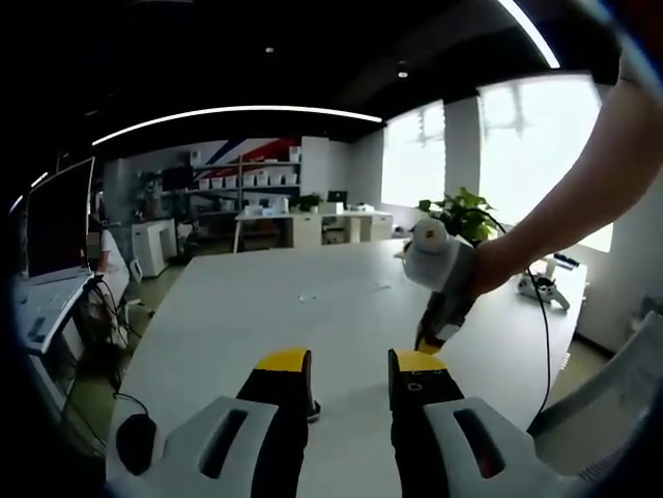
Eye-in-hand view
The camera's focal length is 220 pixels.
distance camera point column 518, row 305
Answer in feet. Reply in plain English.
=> Point column 518, row 305 is at a depth of 2 ft.
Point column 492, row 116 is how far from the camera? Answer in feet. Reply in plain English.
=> Point column 492, row 116 sits 7 ft from the camera.
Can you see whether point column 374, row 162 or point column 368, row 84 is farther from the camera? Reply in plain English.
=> Of the pair point column 374, row 162 and point column 368, row 84, the one farther out is point column 374, row 162.
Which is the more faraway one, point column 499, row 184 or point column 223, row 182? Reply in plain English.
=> Of point column 499, row 184 and point column 223, row 182, the one sitting further away is point column 223, row 182.
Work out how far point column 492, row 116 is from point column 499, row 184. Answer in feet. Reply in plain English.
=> The straight-line distance between point column 492, row 116 and point column 499, row 184 is 3 ft.
